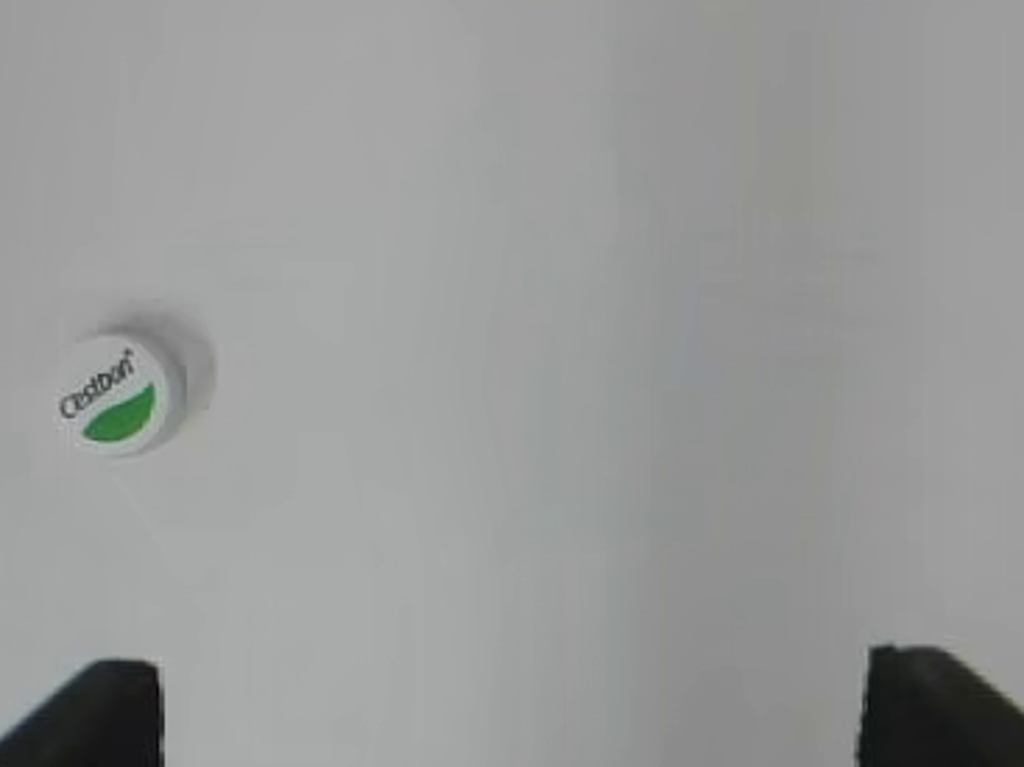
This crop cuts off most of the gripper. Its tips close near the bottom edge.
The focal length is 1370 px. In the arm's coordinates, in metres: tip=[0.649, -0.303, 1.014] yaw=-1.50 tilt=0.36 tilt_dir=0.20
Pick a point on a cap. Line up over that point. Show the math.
Cap: pixel (124, 391)
Where the gripper would land: (540, 505)
Error right in the image ~ -0.102 m
Error up in the image ~ 0.029 m
Image right, in the arm's axes = (cos(yaw), sin(yaw)) = (cos(-1.50), sin(-1.50)) = (0.071, -0.997)
Image up, in the arm's axes = (-sin(yaw), cos(yaw)) = (0.997, 0.071)
Move = error right * image right + error up * image up = -0.102 * (0.071, -0.997) + 0.029 * (0.997, 0.071) = (0.022, 0.104) m
New position = tip + move = (0.649, -0.303) + (0.022, 0.104) = (0.671, -0.199) m
Length of the move = sqrt(0.022**2 + 0.104**2) = 0.106 m
Lined up before moving (within 0.02 m)? 0.106 >= 0.02, so no
